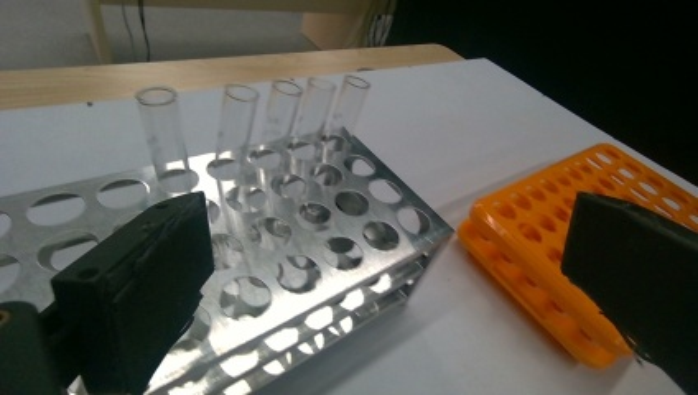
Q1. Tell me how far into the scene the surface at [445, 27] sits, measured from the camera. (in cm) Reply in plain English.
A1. Estimated at 138.1cm.

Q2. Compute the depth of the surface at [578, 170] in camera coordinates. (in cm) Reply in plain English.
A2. Roughly 32.1cm.

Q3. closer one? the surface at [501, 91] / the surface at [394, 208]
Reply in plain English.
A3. The surface at [394, 208], by the look of it.

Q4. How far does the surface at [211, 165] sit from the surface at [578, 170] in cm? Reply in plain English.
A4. About 31.1cm.

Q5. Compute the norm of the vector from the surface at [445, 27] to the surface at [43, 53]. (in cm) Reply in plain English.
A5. Just about 172.0cm.

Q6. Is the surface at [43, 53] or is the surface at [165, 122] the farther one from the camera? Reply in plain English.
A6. My answer is the surface at [43, 53].

